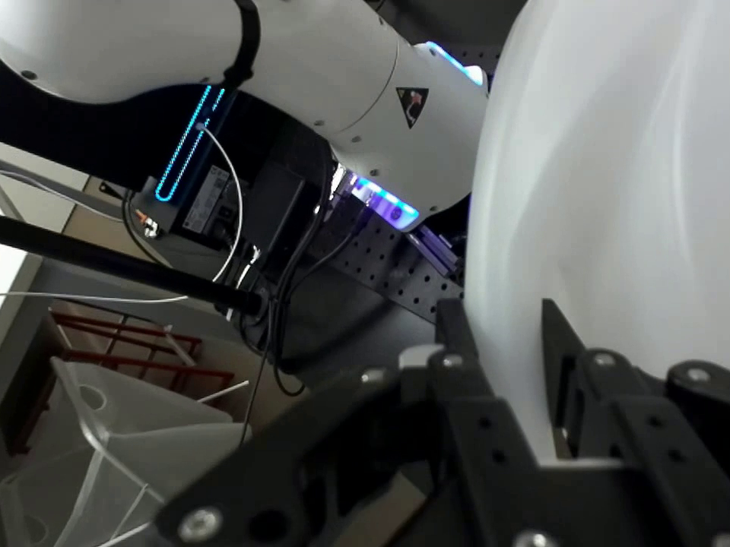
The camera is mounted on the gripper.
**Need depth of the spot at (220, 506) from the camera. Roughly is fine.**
3 inches

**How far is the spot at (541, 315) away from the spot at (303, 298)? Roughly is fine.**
23 inches

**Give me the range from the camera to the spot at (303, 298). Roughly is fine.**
29 inches

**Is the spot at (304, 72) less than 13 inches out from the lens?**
no

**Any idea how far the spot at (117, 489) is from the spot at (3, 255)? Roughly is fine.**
24 inches

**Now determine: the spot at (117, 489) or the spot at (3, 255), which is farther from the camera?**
the spot at (117, 489)

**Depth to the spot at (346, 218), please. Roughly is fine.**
24 inches

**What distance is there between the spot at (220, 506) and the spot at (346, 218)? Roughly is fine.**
21 inches

